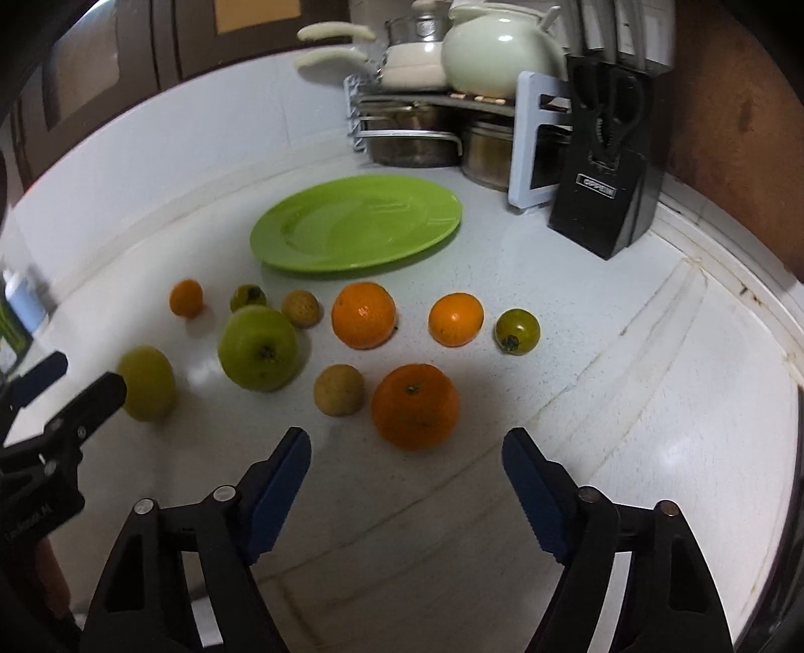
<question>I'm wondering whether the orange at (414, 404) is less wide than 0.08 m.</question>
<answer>yes</answer>
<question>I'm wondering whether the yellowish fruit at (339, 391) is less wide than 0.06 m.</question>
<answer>yes</answer>
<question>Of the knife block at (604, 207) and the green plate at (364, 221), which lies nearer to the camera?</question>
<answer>the knife block</answer>
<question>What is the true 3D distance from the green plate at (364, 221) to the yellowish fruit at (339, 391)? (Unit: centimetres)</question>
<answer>21.6 cm</answer>
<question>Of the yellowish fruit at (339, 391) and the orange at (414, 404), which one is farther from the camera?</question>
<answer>the yellowish fruit</answer>
